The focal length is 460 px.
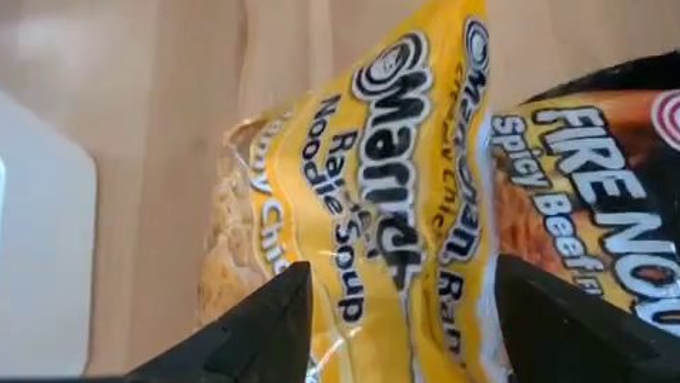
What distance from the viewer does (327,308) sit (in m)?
0.117

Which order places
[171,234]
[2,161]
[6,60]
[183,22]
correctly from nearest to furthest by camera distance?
[2,161] < [171,234] < [183,22] < [6,60]

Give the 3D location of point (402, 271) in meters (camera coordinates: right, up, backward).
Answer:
(0.015, -0.019, -0.110)

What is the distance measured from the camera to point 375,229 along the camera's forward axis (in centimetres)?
11.4

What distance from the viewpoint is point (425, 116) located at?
11.4 centimetres

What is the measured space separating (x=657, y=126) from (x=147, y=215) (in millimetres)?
199

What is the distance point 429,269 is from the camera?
0.109 m

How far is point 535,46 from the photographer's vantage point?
0.187 metres

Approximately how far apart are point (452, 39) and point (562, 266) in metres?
0.069

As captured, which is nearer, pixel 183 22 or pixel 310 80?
pixel 310 80

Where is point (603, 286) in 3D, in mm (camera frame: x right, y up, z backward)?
(72, -26, -122)

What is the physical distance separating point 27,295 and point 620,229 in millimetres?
200

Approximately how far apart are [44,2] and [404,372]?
11.75 inches

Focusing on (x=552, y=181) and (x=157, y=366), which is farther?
(x=552, y=181)

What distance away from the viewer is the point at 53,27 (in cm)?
26.9

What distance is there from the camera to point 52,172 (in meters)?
0.194

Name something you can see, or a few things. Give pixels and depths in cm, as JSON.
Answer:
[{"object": "yellow noodle packet", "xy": [381, 238], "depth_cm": 11.3}]

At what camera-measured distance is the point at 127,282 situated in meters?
0.201
